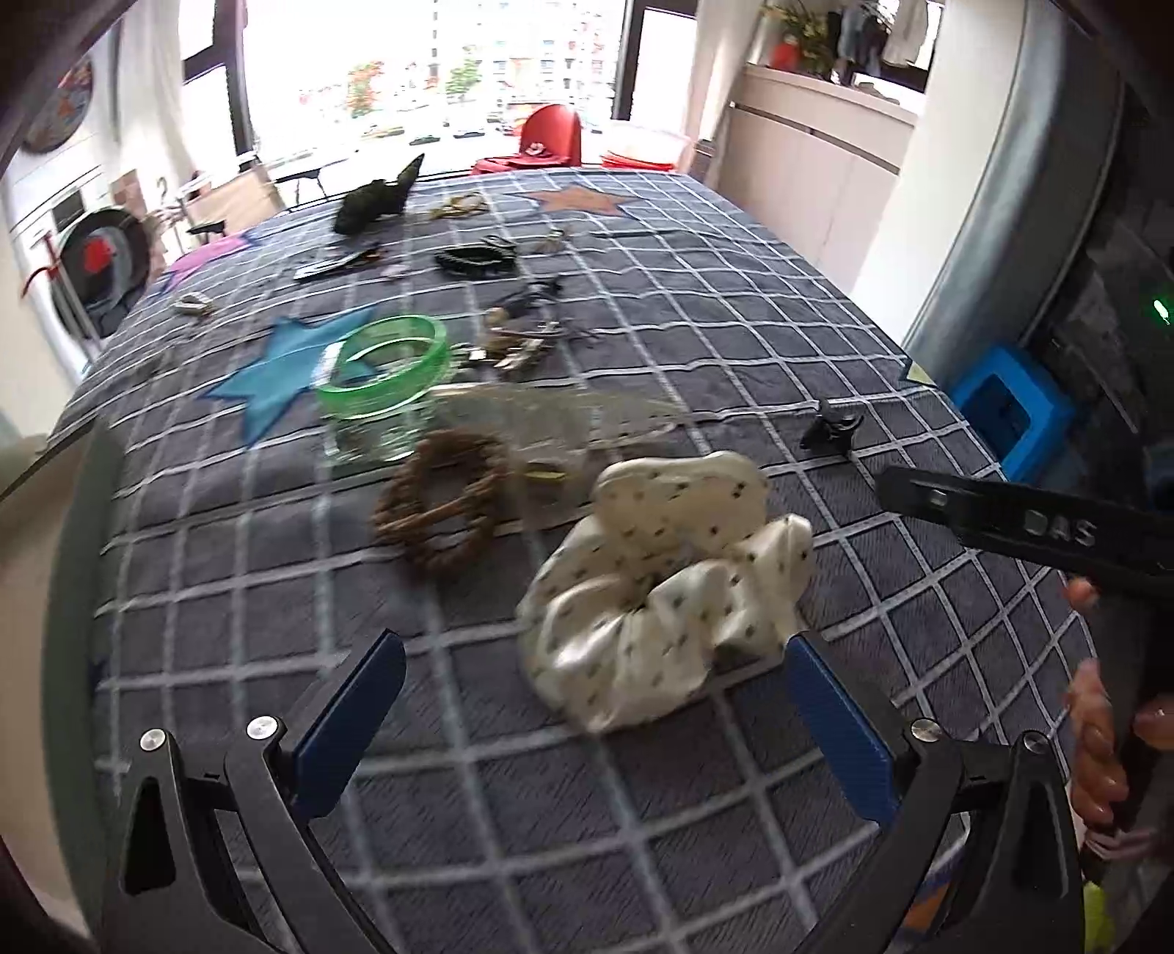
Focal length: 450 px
Check this for me: is the cream polka-dot scrunchie narrower than 0.2 metres?

yes

Using the grey checked cloth @ (486, 829) as the origin, is the cream polka-dot scrunchie up or down along the image's vertical axis?

up

